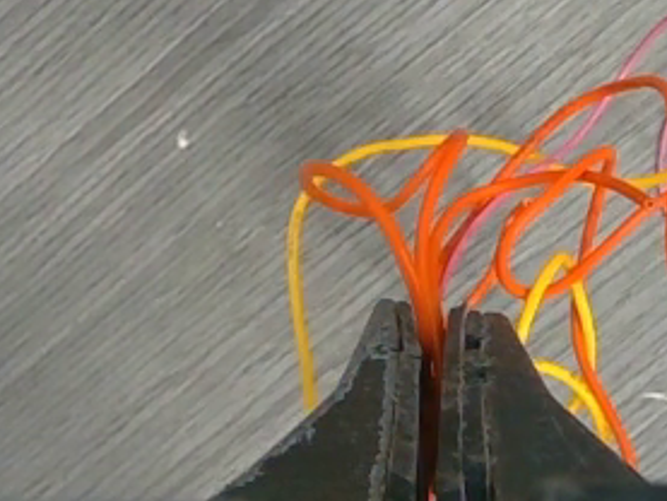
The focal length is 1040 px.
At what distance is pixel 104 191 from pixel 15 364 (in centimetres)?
4.2

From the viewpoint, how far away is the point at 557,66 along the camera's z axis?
20.8 cm

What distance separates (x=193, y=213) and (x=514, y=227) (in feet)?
0.23

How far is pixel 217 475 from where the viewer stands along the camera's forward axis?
0.769 ft

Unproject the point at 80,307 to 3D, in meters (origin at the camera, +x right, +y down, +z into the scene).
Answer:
(-0.051, 0.011, 0.225)

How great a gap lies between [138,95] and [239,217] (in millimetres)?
32

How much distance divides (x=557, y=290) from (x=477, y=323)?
0.294ft

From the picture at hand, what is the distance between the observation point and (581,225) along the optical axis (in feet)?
0.71

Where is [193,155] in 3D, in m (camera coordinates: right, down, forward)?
(-0.027, -0.019, 0.215)

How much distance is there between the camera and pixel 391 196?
21.6 cm

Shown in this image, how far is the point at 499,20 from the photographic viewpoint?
8.12 inches

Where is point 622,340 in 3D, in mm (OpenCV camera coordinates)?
(64, 20, 224)

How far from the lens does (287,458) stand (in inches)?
3.56

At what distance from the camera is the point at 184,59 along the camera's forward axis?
0.21 m

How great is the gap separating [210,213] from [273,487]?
13.7 cm

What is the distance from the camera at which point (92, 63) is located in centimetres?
21.1

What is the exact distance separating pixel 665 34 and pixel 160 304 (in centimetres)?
11.9

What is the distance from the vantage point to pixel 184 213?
0.717 ft
